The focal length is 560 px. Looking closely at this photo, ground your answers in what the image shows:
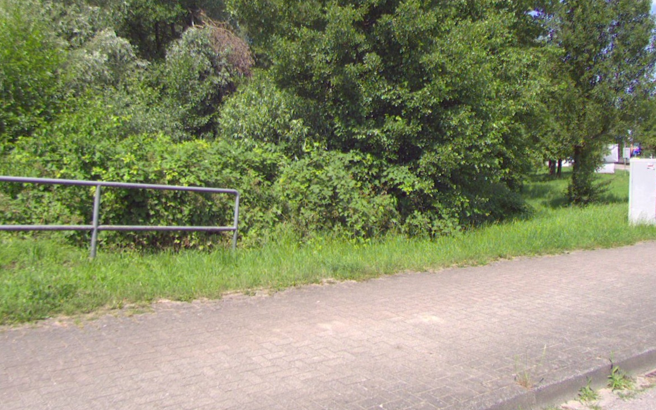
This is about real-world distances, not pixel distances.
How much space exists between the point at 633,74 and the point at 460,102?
12648 mm

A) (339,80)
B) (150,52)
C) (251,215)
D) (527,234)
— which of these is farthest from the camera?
(150,52)

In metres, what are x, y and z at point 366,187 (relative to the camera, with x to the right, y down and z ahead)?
(0.72, -0.33, 10.82)

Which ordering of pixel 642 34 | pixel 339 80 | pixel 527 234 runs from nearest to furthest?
pixel 527 234 < pixel 339 80 < pixel 642 34

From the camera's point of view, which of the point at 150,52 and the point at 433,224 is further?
the point at 150,52

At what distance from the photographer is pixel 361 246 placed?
840 centimetres

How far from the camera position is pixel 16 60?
39.0ft

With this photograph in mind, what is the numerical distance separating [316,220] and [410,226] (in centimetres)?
283

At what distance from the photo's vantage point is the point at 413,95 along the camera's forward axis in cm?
1151

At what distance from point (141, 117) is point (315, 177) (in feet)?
29.5

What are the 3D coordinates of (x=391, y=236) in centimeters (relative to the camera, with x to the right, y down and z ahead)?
(105, 49, 934)

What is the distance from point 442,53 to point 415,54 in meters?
0.53

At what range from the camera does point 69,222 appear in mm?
7350

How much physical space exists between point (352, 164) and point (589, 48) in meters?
14.4

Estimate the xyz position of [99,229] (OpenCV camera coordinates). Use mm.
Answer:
(-2728, 275, 6500)

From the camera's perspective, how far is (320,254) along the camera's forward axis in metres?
7.93

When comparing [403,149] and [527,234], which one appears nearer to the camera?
[527,234]

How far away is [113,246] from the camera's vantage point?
7633mm

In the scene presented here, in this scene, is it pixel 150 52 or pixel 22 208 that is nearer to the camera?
pixel 22 208

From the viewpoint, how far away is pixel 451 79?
11248 millimetres

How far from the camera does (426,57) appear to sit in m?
10.8

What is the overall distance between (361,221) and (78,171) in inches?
171

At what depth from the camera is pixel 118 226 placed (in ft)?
21.6
